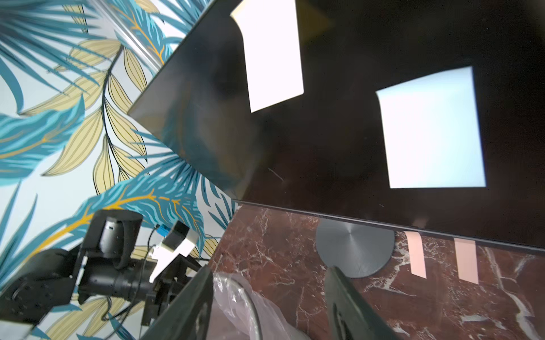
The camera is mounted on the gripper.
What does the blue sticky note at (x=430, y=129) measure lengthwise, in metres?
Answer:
Probably 0.073 m.
